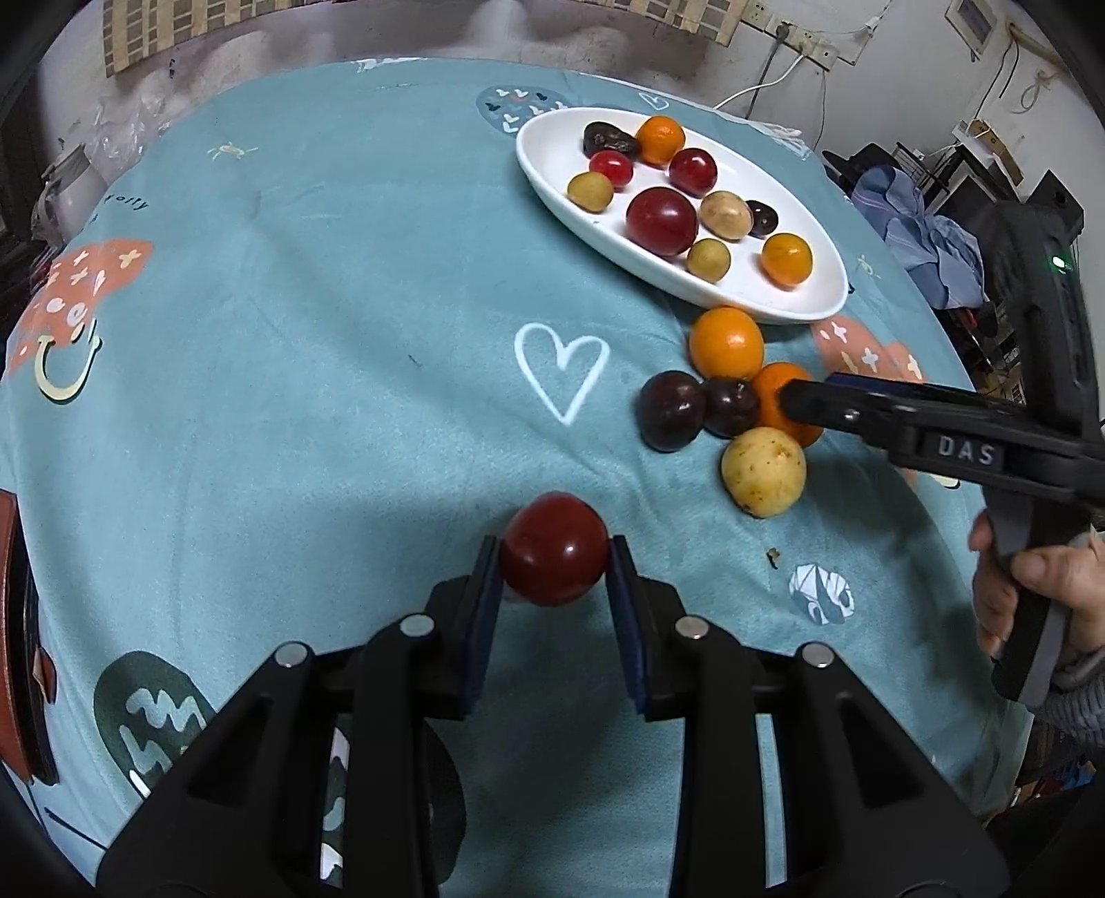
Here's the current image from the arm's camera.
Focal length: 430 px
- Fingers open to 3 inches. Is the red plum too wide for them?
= No.
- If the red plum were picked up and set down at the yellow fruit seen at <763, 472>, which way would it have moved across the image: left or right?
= right
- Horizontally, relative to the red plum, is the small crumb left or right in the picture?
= right
